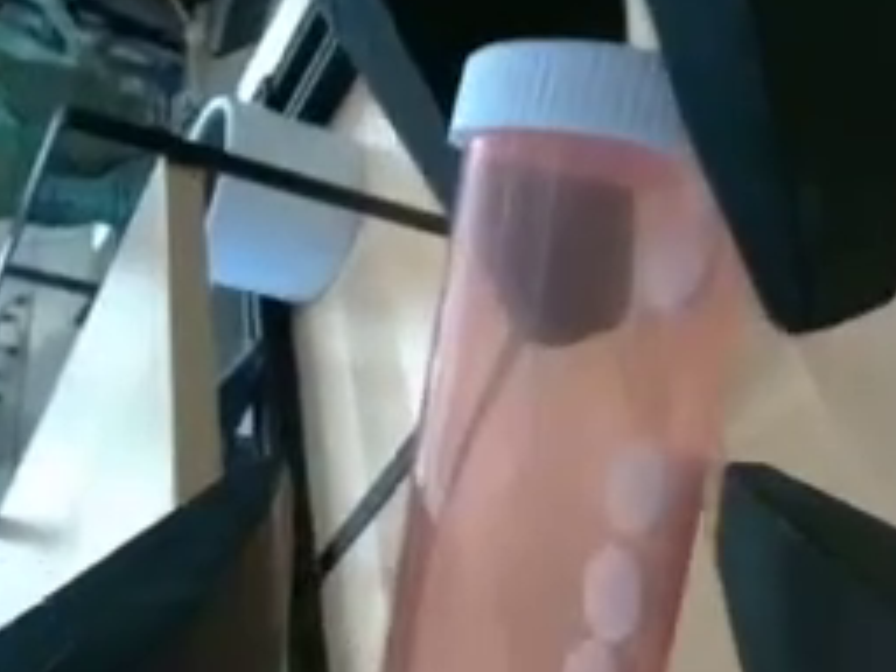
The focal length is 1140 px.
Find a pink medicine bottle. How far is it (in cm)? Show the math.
Position in the image: (586, 323)
Edge pixels: (420, 451), (705, 487)
Size in pixels = √((705 − 420)² + (487 − 451)²) = 287 px
Real size ≈ 2.2 cm
Depth = focal length × real size / size in pixels = 1140 × 2.2 / 287 = 8.7 cm
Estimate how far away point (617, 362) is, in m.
0.08
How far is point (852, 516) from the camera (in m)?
0.09
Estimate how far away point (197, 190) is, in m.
0.34
